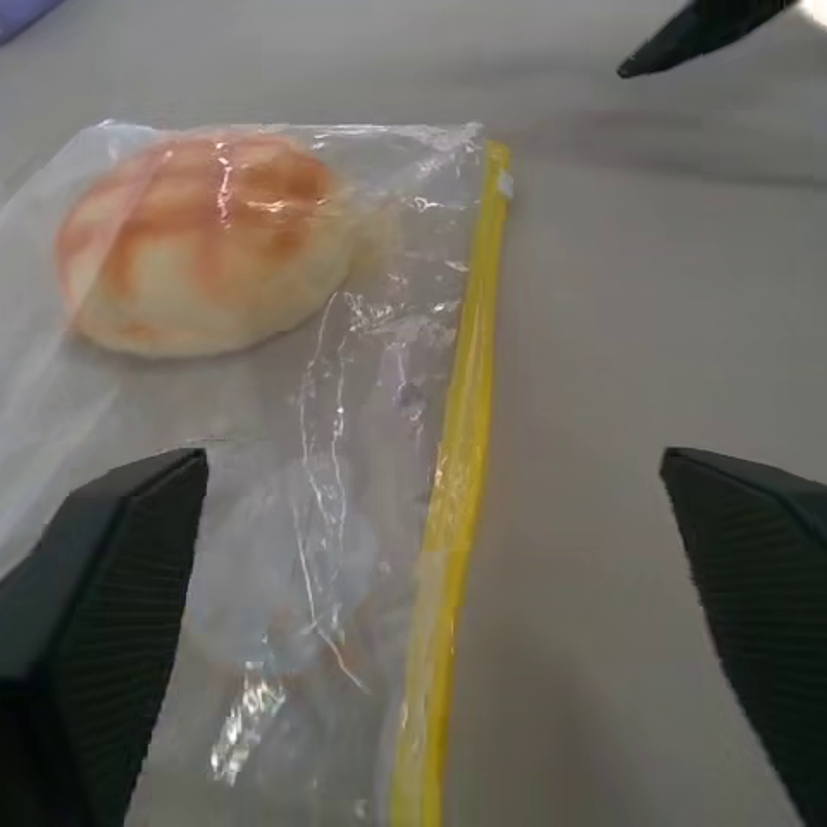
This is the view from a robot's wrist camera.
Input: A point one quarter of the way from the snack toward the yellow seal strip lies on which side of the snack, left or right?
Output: right
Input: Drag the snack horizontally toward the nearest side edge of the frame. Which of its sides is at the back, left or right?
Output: right
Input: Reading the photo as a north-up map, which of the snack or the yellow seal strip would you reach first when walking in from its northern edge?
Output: the snack
